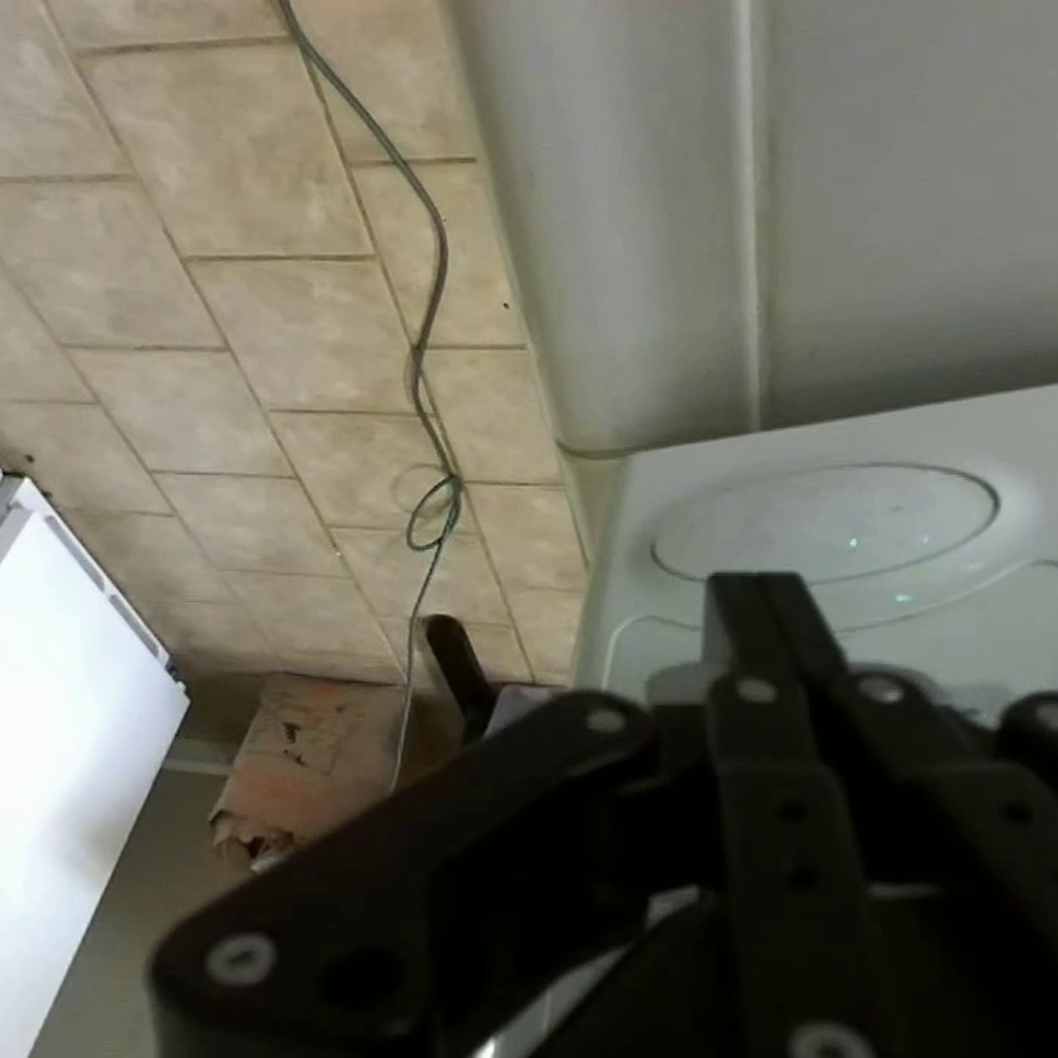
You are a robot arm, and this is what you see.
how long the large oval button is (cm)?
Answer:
Around 6.3 centimeters, longest side.
